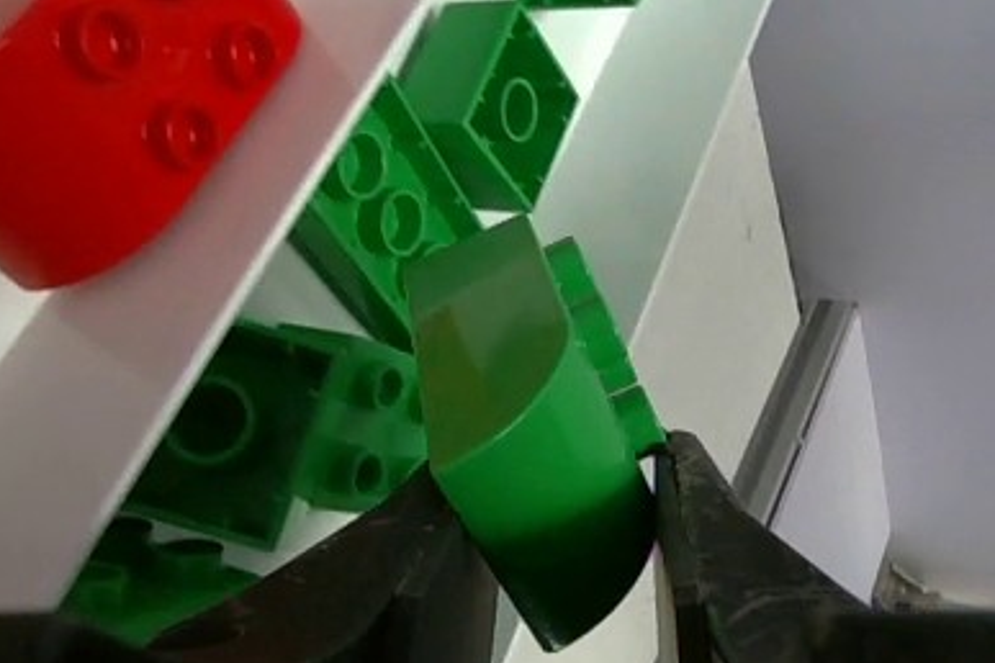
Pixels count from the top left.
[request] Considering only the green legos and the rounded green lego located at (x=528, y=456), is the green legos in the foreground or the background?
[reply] The background
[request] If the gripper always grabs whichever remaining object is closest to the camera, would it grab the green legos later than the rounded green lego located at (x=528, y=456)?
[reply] Yes
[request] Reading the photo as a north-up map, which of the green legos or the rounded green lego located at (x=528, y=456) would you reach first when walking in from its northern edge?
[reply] The green legos
